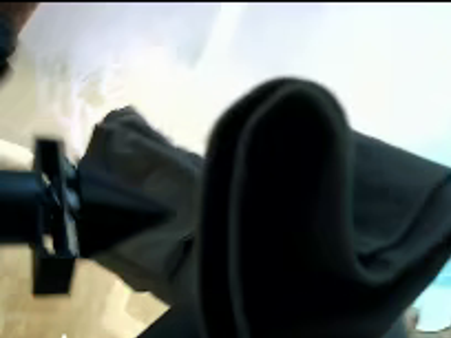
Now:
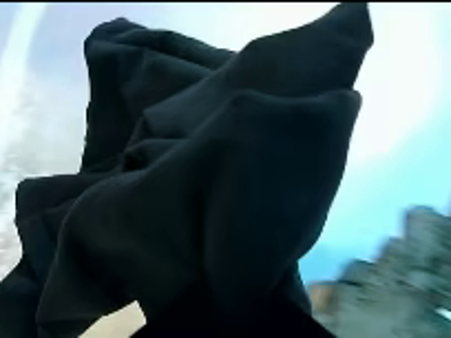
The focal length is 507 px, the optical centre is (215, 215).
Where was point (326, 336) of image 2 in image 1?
on the gripper
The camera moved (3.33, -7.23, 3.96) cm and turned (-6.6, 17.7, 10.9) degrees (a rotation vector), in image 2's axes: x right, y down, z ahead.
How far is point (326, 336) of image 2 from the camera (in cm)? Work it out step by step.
Match in image 1: it moves with the camera, so can't triangulate
Estimated depth: about 12.0 cm
